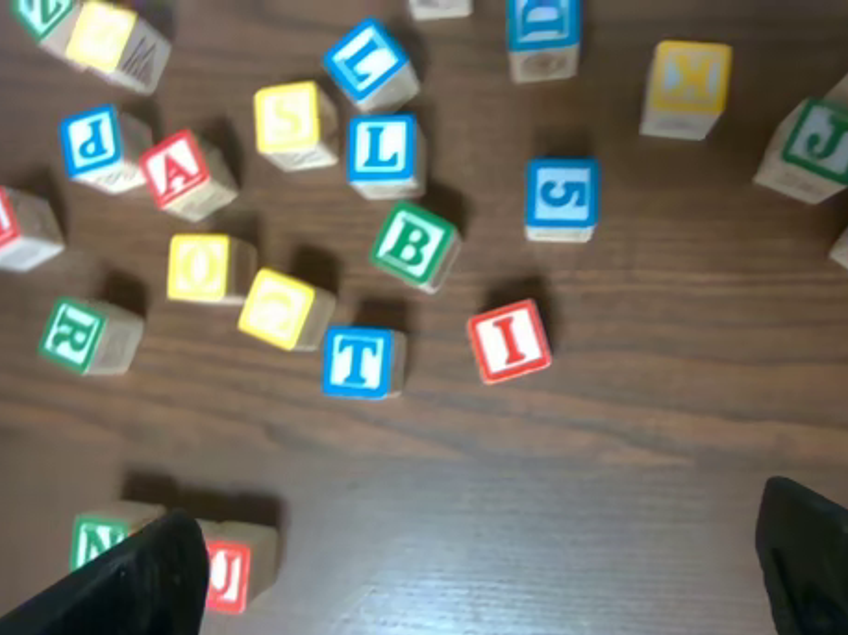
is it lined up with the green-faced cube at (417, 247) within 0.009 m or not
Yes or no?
No
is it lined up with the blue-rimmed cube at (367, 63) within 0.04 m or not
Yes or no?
No
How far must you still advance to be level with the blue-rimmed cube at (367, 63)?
22.8 cm.
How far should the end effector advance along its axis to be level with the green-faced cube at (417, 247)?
18.5 cm.
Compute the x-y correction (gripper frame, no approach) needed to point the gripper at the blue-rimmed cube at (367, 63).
Left: 4.5 cm, up: 6.8 cm.
